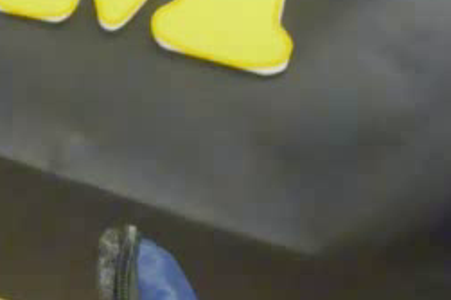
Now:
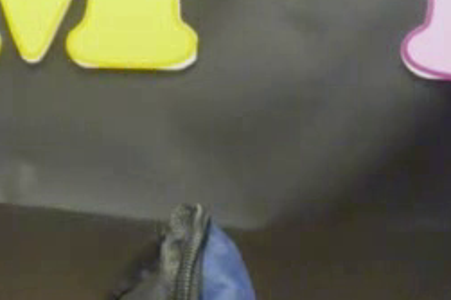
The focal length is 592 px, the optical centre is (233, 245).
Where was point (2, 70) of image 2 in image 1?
[73, 30]
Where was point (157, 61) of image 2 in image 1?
[244, 61]
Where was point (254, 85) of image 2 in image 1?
[338, 108]
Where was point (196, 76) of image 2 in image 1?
[282, 85]
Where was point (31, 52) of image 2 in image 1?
[110, 19]
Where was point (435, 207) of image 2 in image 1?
out of view
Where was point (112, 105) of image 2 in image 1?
[186, 93]
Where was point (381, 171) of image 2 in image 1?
[438, 218]
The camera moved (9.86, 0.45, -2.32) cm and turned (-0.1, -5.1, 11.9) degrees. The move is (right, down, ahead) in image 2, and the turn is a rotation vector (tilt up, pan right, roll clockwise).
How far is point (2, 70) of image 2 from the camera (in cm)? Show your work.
Same point in image 1: (73, 30)
Lens distortion: too large to triangulate
Estimated depth ≈ 62.0 cm
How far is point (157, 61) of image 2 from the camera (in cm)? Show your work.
Same point in image 1: (244, 61)
Lens distortion: too large to triangulate
Estimated depth ≈ 59.7 cm
